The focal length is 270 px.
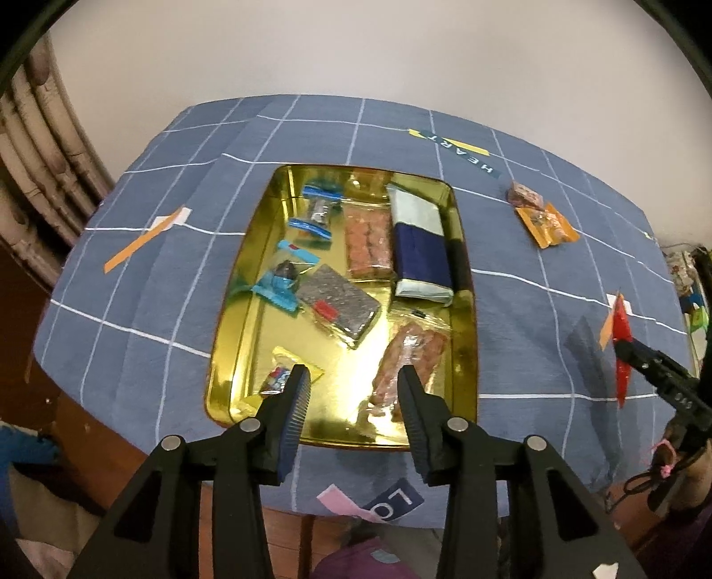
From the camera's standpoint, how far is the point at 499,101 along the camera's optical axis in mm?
379

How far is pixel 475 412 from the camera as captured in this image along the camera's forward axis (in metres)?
0.173

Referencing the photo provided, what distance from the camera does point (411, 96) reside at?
42.5 centimetres

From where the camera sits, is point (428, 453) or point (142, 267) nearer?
point (428, 453)

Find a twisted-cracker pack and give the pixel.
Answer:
(407, 361)

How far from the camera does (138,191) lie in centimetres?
31.5

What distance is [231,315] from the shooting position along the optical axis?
20.3cm

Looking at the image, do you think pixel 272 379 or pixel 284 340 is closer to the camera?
pixel 272 379

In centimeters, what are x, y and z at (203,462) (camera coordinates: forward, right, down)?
(6.3, -4.5, 4.8)

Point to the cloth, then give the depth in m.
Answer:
(143,241), 0.274 m

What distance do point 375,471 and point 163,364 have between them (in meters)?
0.215

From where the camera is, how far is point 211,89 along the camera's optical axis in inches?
16.44

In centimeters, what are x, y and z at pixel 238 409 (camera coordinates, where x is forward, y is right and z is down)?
(19.8, -9.5, 8.7)

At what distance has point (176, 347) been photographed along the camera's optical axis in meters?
0.220

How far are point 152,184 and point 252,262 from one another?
291 millimetres

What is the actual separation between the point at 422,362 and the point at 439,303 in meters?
0.064

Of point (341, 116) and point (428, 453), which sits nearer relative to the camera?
point (428, 453)

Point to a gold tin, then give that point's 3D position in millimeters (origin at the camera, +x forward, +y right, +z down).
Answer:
(232, 285), at (202, -97, -14)

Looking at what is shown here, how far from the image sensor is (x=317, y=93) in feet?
1.454

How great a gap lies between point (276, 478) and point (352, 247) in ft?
0.732
